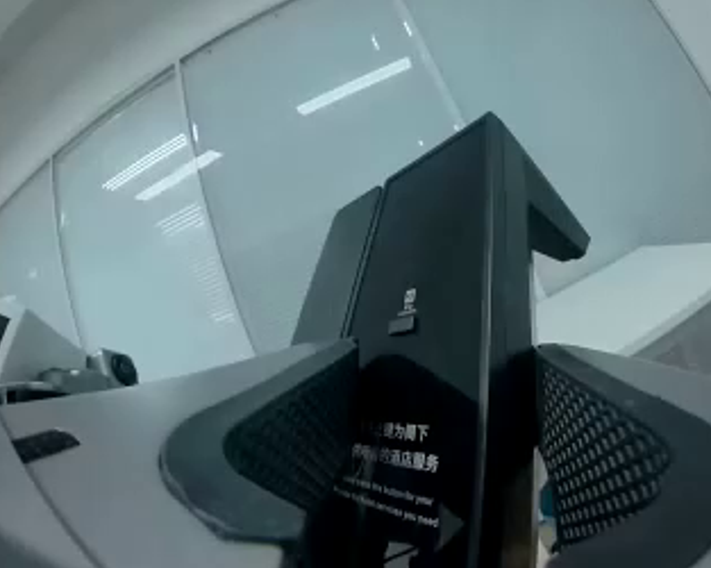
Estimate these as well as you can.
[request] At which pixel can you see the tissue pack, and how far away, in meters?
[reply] There isn't a tissue pack in this view.
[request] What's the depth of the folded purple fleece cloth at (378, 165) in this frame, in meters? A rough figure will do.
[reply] This photo doesn't show any folded purple fleece cloth.
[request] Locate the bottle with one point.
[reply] I'd need a view that shows the bottle, and this one doesn't.
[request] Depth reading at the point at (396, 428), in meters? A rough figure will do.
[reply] 0.12 meters.
